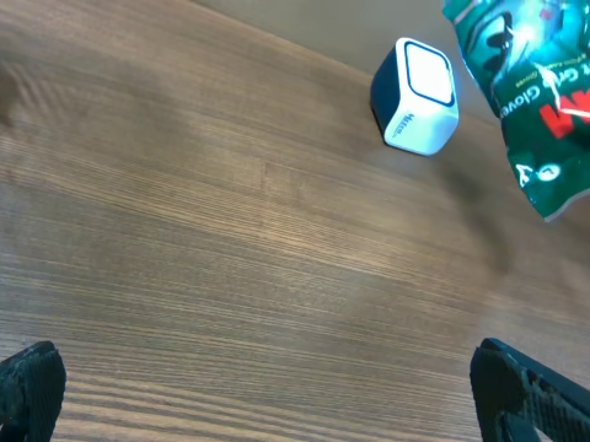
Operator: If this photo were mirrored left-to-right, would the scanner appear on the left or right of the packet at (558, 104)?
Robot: Right
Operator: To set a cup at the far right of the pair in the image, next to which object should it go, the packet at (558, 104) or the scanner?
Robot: The packet
